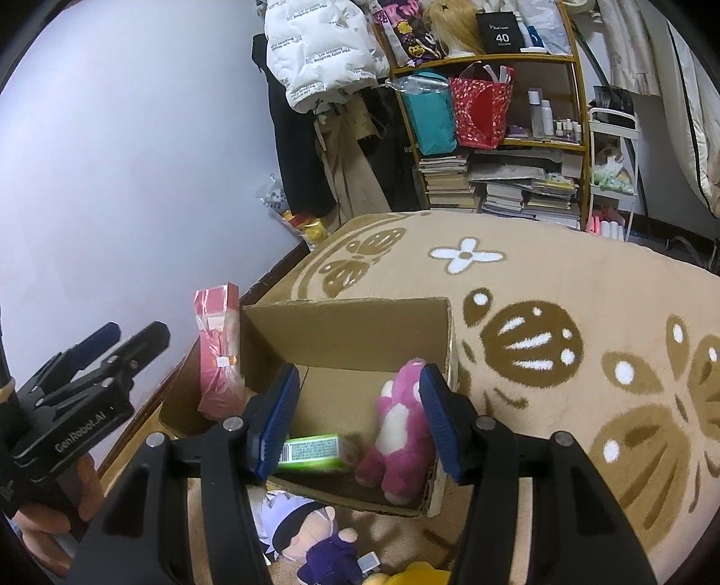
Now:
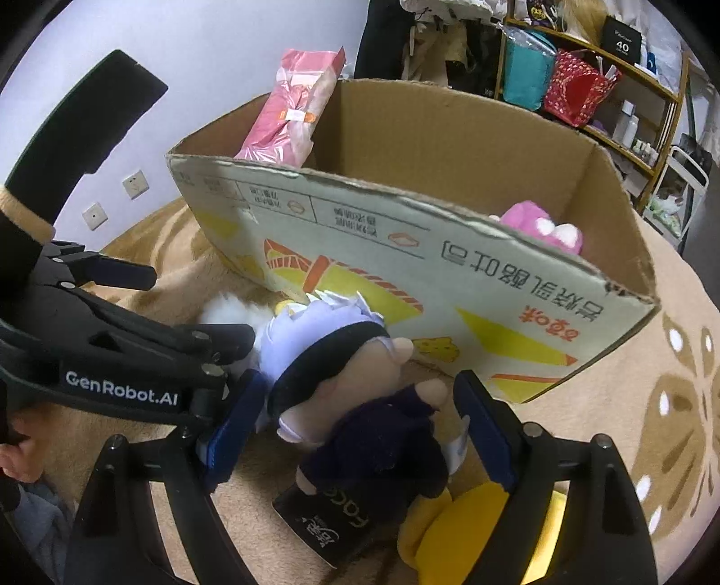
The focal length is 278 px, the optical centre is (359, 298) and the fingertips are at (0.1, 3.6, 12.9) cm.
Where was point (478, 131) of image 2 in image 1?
[348, 324]
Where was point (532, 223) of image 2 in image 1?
[410, 390]
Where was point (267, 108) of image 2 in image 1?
[204, 355]
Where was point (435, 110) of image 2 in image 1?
[313, 318]
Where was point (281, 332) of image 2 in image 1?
[266, 513]
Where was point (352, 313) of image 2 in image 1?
[298, 500]
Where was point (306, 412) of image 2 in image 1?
[291, 550]
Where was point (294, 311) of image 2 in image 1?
[270, 500]
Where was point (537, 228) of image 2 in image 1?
[413, 395]
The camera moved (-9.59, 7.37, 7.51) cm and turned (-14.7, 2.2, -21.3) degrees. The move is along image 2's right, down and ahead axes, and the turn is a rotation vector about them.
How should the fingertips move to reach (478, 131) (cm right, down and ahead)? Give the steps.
Match in image 1: (348, 324)
Lens distortion: too large to triangulate
Depth ≈ 15.6 cm
Right of the camera ≈ 8.3 cm
Down from the camera ≈ -11.7 cm
From the fingertips = (right, down, depth) - fingertips = (8.3, -11.7, 15.6) - (0.1, 3.6, 12.9) = (8.2, -15.3, 2.7) cm
Between the fingers? no
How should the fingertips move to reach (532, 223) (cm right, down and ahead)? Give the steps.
Match in image 1: (410, 390)
Lens distortion: too large to triangulate
Depth ≈ 14.7 cm
Right of the camera ≈ 11.0 cm
Down from the camera ≈ -4.8 cm
From the fingertips = (right, down, depth) - fingertips = (11.0, -4.8, 14.7) - (0.1, 3.6, 12.9) = (10.9, -8.4, 1.8) cm
Between the fingers? no
